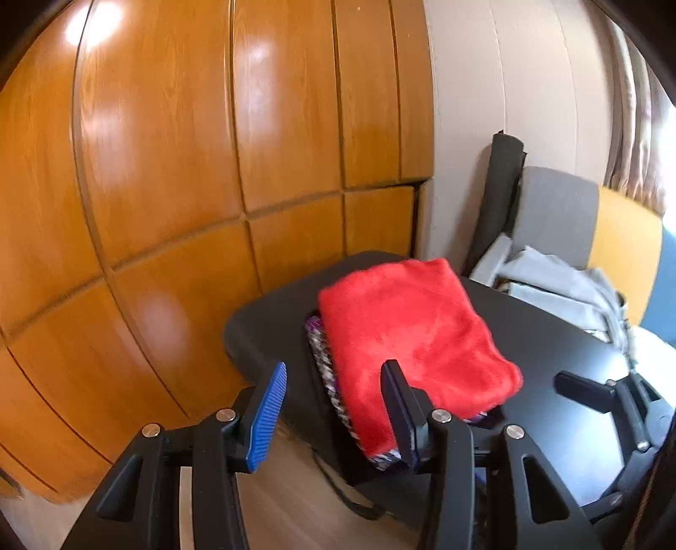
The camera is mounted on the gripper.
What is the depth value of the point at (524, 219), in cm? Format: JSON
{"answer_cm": 87.6}
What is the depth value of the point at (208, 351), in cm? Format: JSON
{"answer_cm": 65.0}
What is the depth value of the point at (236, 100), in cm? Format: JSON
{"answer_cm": 46.1}
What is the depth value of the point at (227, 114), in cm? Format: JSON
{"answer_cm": 46.1}
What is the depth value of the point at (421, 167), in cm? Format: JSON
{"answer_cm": 115.4}
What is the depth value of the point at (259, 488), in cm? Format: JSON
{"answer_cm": 55.5}
